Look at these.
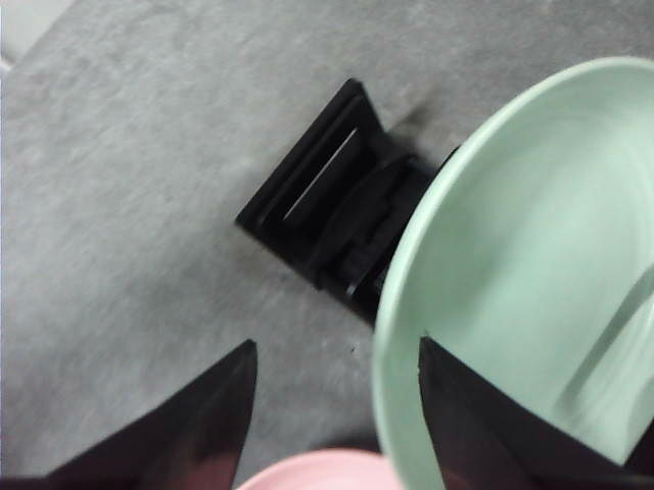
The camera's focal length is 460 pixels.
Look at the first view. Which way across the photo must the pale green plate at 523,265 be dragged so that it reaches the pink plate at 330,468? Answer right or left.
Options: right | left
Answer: left
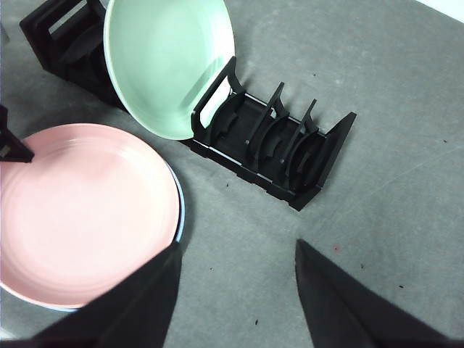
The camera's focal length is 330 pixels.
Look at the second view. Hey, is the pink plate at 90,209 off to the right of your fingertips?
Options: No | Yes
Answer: No
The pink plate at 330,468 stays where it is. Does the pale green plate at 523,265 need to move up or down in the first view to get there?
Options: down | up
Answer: down
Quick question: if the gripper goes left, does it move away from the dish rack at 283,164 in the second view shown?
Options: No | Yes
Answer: Yes
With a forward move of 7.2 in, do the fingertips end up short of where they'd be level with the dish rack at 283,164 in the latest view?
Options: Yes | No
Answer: Yes
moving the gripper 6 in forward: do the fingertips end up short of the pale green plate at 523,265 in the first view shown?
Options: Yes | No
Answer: No
